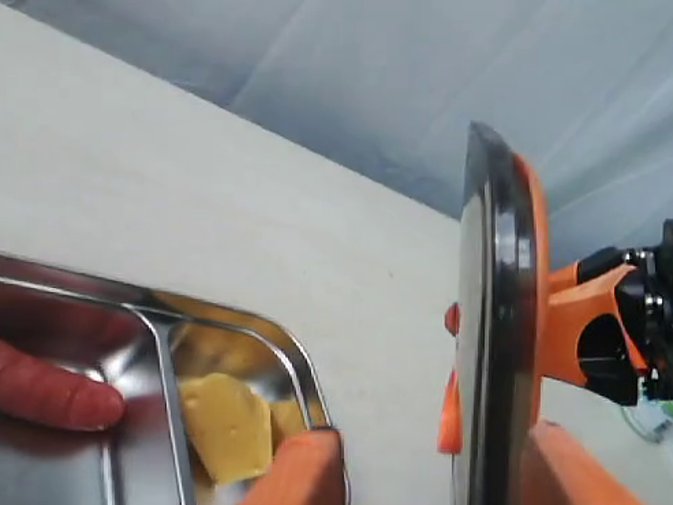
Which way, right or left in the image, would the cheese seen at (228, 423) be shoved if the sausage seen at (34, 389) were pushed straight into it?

right

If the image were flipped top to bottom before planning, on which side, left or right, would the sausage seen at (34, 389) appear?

left

